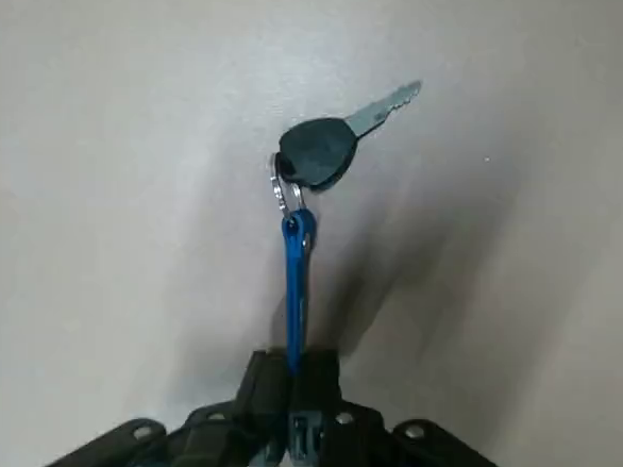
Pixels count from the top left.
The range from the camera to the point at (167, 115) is 6.7 inches.
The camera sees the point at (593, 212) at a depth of 6.6 inches.
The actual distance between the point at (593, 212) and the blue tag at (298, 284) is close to 5.0 inches.
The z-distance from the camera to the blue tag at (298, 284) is 6.4 inches.
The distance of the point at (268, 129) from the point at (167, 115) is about 1.6 inches.
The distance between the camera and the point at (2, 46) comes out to 6.6 inches.
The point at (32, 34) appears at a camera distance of 6.6 inches.
